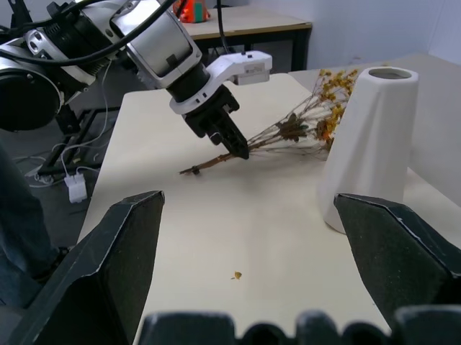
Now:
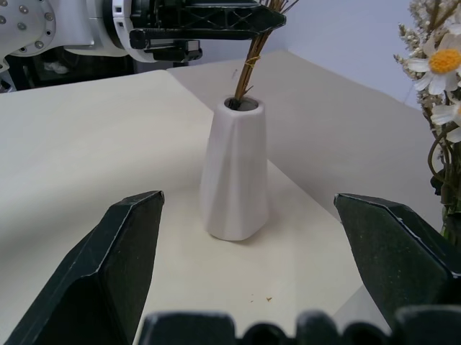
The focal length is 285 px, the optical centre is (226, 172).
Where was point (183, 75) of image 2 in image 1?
[302, 77]
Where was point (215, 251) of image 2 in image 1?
[332, 242]
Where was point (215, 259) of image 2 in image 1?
[332, 250]
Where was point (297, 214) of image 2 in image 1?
[438, 222]
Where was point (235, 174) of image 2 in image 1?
[371, 151]
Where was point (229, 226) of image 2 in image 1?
hidden
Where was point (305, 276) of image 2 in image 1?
hidden
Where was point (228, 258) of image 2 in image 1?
[348, 252]
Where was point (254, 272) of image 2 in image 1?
hidden
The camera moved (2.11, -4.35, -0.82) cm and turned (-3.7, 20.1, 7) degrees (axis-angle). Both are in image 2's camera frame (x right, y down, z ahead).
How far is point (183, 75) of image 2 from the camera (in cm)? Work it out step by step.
Same point in image 1: (302, 77)
Lens distortion: small
With the camera's turn undone = (302, 77) rotated by (3.7, -20.1, -7) degrees = (188, 56)
Disparity in y = 56 - 75 = -19 px
Pixels from centre = 56 - 172 = -116 px
Depth = (focal length * move down - pixels from centre * move ahead) / disparity = (285 * (-4.35) - (-116) * (-0.82)) / (-19) = (-1239.75 - 95.12) / (-19) = -1334.87 / (-19) = 70.3 cm
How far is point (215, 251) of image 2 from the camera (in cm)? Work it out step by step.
Same point in image 1: (332, 242)
Lens distortion: small
With the camera's turn undone = (332, 242) rotated by (3.7, -20.1, -7) degrees = (233, 212)
Disparity in y = 212 - 251 = -39 px
Pixels from centre = 212 - 172 = 40 px
Depth = (focal length * move down - pixels from centre * move ahead) / disparity = (285 * (-4.35) - 40 * (-0.82)) / (-39) = (-1239.75 - (-32.8)) / (-39) = -1206.95 / (-39) = 30.9 cm
